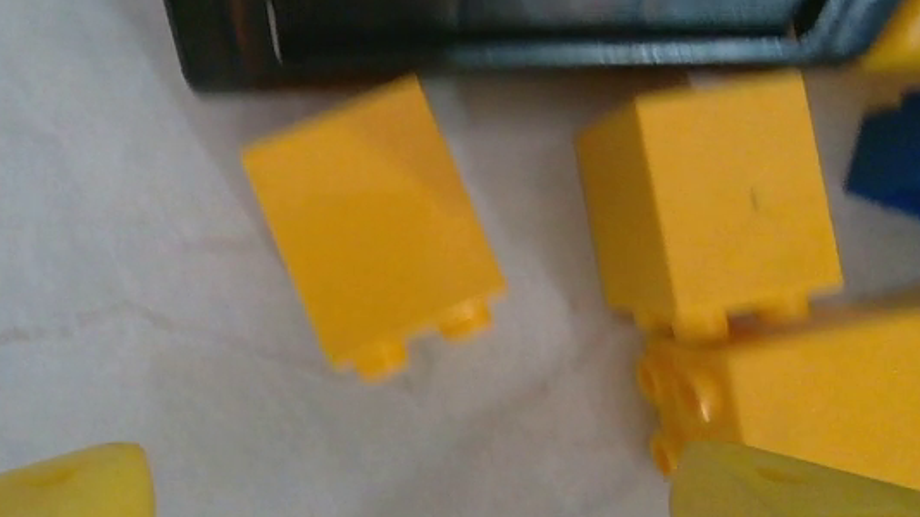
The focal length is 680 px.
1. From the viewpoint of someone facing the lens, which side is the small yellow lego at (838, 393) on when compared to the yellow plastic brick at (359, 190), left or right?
left
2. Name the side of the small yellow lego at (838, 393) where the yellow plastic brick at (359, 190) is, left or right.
left
